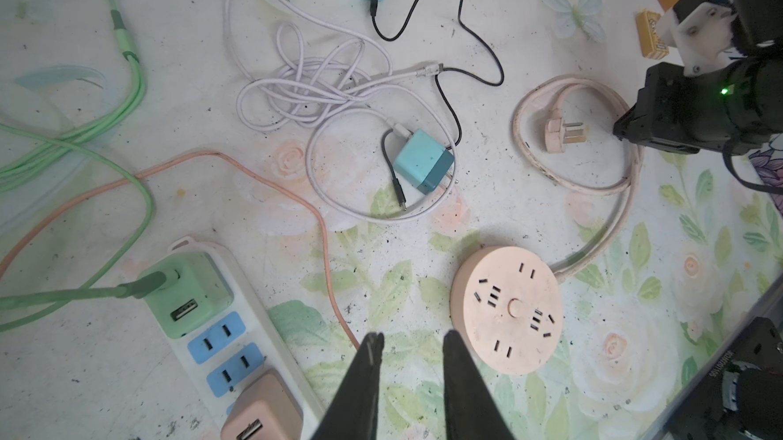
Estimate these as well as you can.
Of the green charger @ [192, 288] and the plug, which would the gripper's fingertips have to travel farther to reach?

The plug.

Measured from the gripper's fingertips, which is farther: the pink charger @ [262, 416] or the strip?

The strip.

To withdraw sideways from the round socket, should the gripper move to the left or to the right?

Left.

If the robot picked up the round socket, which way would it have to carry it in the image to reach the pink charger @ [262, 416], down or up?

Down.

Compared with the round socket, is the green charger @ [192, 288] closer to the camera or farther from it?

Closer.

